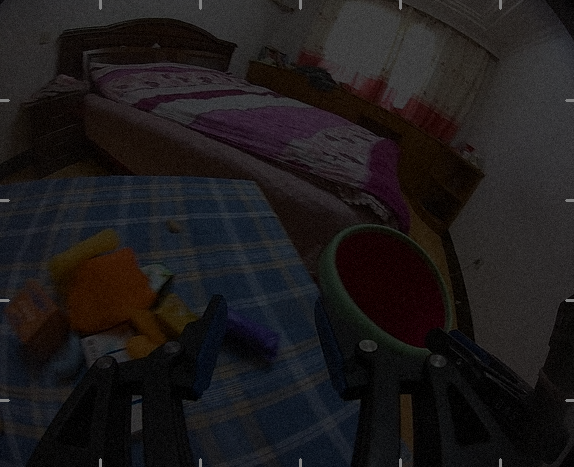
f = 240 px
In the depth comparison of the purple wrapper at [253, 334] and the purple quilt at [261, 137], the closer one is the purple wrapper.
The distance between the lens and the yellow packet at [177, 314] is 18cm.
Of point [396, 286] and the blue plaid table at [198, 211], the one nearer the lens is the blue plaid table at [198, 211].
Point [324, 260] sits 32cm from the camera.
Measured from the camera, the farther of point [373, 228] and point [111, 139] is point [111, 139].
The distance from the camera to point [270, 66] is 272cm.
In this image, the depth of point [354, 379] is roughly 7cm.
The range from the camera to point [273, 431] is 15cm.
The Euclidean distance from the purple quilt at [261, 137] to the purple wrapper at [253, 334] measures 76cm.
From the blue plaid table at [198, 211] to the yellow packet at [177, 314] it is 19cm.
